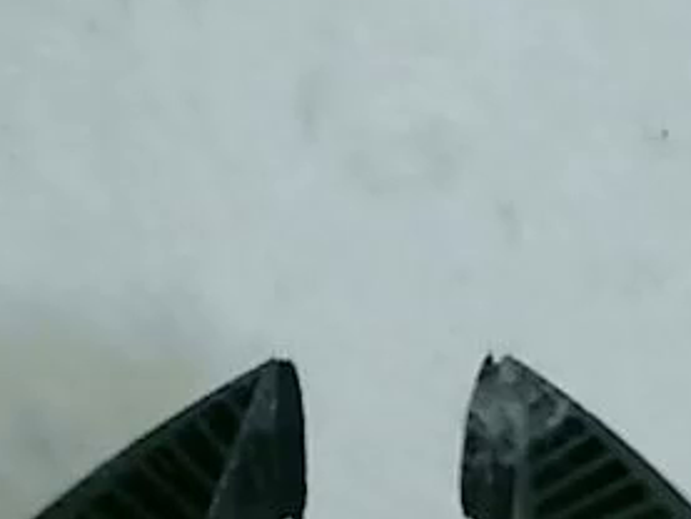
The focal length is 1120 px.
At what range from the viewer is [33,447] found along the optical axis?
0.527ft

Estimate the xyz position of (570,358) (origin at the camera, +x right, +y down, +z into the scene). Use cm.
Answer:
(3.9, 1.7, 19.3)

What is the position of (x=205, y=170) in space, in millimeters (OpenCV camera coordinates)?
(-22, -14, 180)

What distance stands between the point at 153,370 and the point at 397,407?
0.040 m

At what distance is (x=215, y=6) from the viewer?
0.614 ft

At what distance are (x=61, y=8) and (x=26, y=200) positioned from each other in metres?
0.032

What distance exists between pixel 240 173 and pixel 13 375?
0.155 ft

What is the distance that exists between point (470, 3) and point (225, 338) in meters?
0.076

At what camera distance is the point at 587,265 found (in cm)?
19.8

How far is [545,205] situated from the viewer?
198mm

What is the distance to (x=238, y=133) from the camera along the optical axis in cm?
18.3

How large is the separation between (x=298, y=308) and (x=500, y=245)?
0.038 meters

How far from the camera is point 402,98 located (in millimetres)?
194

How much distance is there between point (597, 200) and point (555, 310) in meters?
0.023

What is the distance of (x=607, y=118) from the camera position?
0.204 meters

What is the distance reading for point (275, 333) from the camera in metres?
0.177

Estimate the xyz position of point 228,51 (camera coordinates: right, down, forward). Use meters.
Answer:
(-0.019, -0.034, 0.186)

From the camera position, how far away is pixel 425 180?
19.1 centimetres
